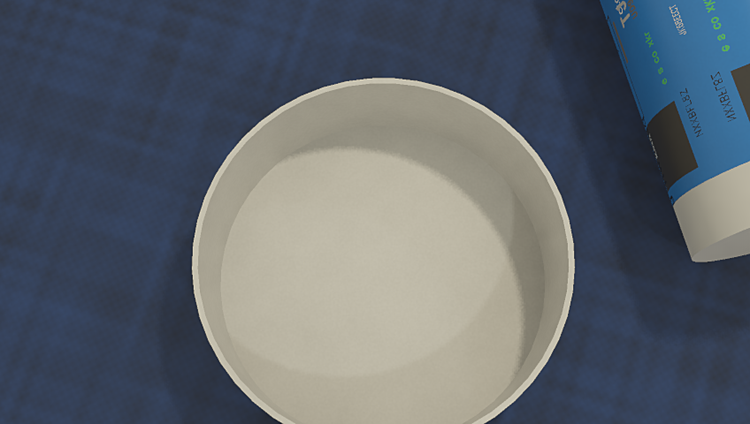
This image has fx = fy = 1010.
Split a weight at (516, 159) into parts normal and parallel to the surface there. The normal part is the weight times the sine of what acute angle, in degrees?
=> 2°
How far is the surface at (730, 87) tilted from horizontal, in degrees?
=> 39°
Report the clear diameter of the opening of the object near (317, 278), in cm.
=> 9.6cm
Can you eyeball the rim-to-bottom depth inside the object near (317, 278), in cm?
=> 3.0cm
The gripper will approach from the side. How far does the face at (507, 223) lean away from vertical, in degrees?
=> 90°
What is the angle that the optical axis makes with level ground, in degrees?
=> 75°
